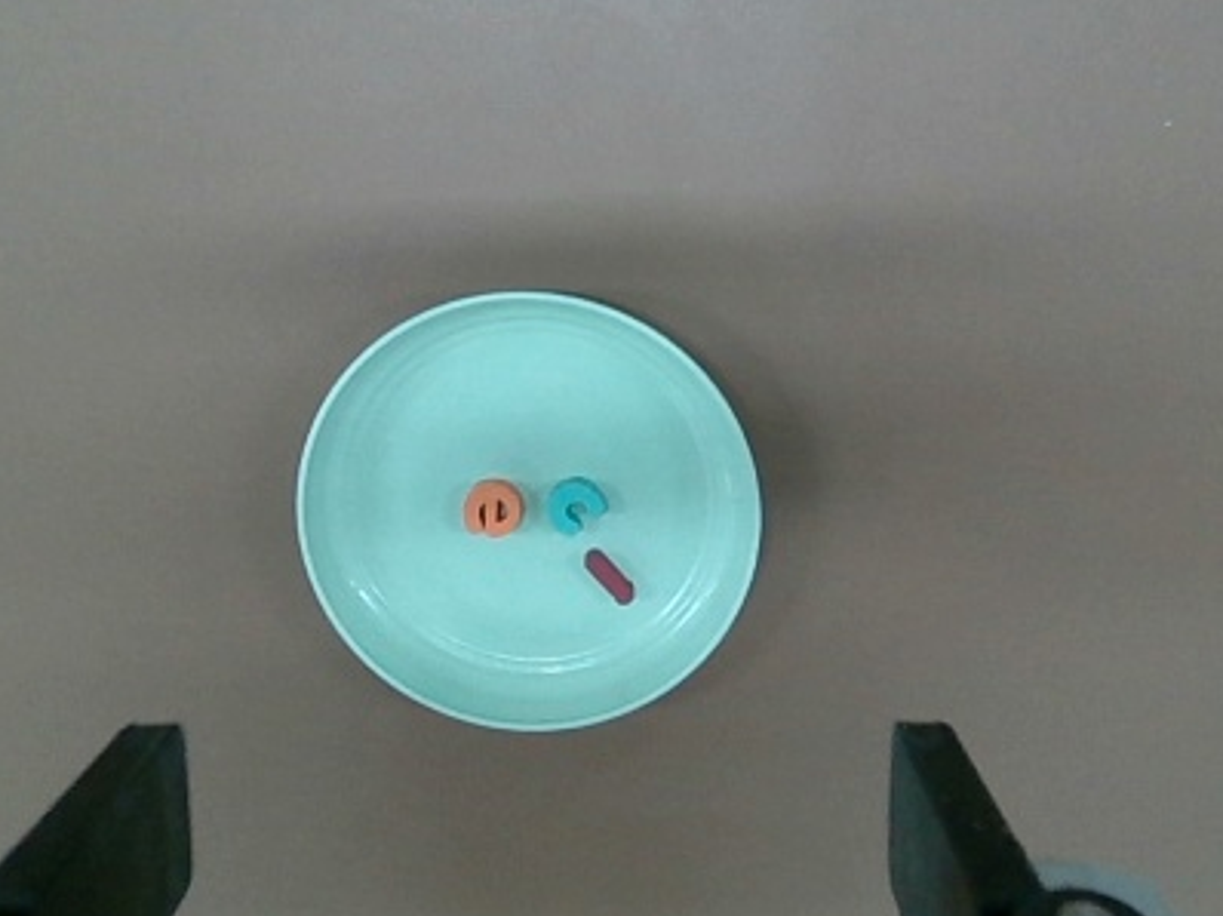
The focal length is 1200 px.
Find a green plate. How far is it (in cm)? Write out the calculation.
Pixel: (530, 391)
Endpoints: (299, 511), (760, 511)
Apparent span = 760 - 299 = 461 px
Real span ~ 19.6 cm
Distance = focal length * real span / apparent span = 1200 * 19.6 / 461 = 51.0 cm
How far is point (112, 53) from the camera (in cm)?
49.6
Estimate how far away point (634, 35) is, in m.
0.490
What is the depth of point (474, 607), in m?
0.533
